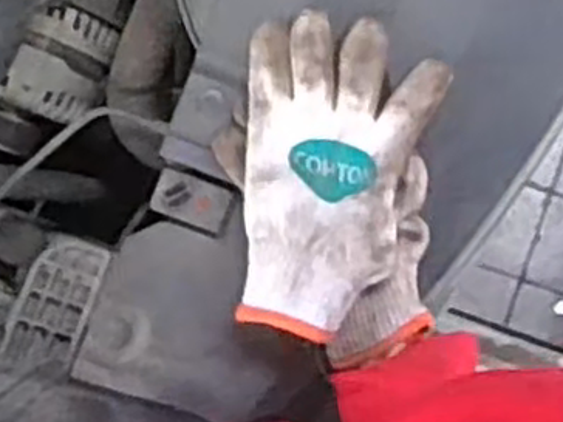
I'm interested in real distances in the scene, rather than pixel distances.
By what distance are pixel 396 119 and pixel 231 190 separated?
0.11 metres

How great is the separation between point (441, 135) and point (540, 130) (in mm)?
68

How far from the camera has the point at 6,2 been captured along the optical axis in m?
0.68

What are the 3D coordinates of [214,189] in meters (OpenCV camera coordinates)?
(-0.042, -0.014, 0.672)

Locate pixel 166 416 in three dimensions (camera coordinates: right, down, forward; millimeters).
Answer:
(-73, 130, 687)

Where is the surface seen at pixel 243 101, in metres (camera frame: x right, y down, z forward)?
(-0.023, -0.068, 0.658)

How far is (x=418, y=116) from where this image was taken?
2.119 ft

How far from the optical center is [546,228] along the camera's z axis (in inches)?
68.95

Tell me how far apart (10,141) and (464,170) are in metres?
0.40

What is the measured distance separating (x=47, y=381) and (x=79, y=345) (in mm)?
29

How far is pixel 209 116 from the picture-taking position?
0.68 m

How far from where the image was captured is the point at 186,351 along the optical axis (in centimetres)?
67.9

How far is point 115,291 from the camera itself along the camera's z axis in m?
0.67

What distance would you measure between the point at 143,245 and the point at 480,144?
233 mm

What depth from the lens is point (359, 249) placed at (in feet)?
2.05

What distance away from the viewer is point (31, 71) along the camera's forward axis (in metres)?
0.85

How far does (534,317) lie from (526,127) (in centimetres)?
110.4

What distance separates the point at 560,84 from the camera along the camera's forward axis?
27.90 inches
